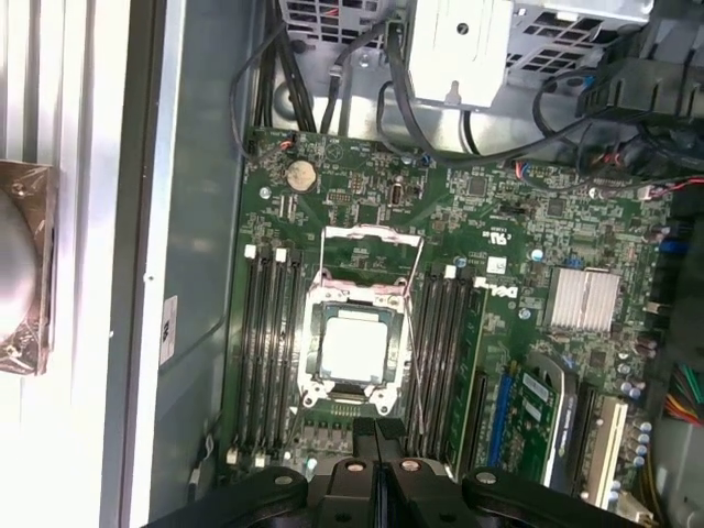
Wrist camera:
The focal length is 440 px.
point x=436, y=111 distance from viewpoint = 31.3cm
distance from point x=43, y=81 to point x=458, y=283 = 32.5cm
point x=211, y=173 z distance from camera = 23.8cm
further back: point x=105, y=416 or point x=43, y=81 = Point x=43, y=81
